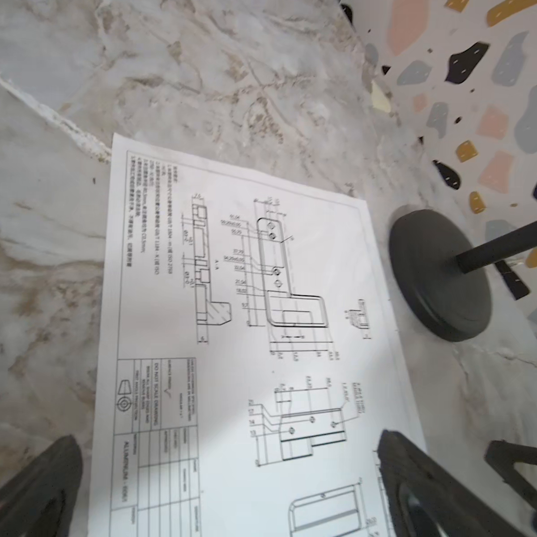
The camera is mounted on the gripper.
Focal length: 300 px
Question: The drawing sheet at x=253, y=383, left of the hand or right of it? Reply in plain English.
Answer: For alignment with the drawing sheet, the direction of travel is right.

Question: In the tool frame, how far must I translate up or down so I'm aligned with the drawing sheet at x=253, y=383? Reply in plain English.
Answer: The gripper's vertical error to the drawing sheet at x=253, y=383, expressed in its own frame, is 3.5 centimetres down.

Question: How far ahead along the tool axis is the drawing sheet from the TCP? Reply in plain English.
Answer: The approach depth from the fingertips to the drawing sheet is about 6.6 centimetres.

